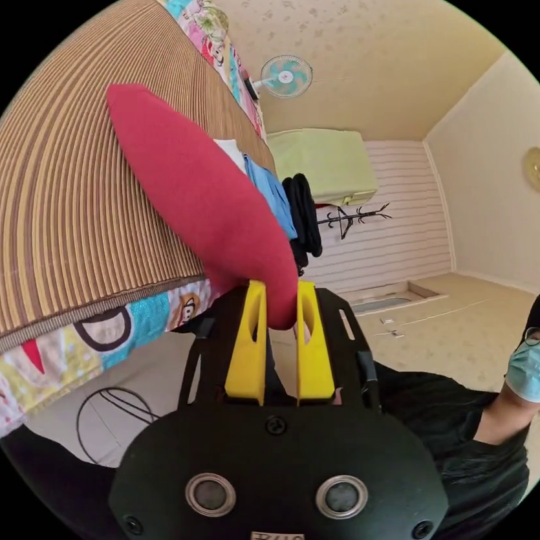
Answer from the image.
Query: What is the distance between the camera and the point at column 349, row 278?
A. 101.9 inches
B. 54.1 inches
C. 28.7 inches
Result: A. 101.9 inches
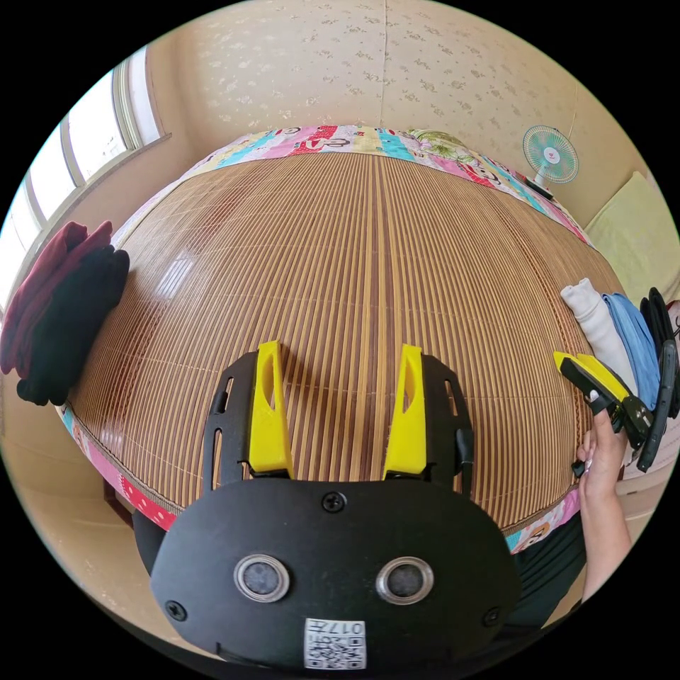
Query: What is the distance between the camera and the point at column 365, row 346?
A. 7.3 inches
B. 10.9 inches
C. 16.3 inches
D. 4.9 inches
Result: A. 7.3 inches
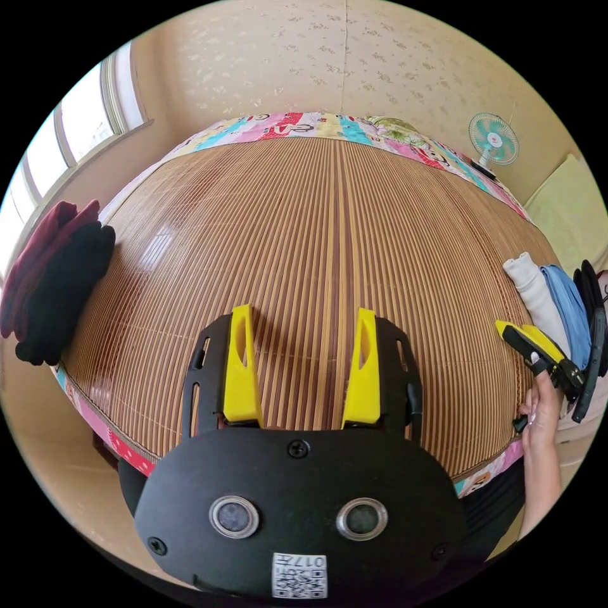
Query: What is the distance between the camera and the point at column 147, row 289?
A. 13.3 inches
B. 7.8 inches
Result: B. 7.8 inches
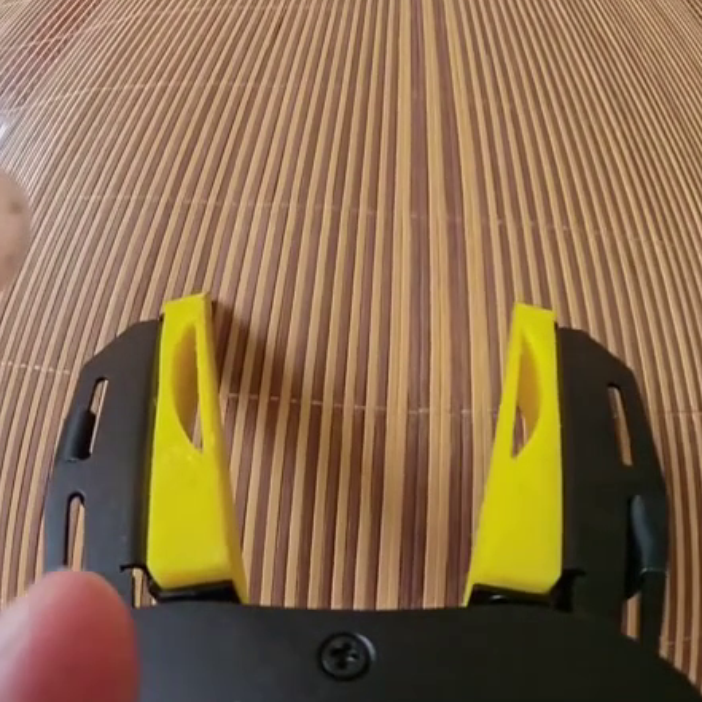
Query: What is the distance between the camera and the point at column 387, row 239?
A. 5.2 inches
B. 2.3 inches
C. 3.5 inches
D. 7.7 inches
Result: D. 7.7 inches
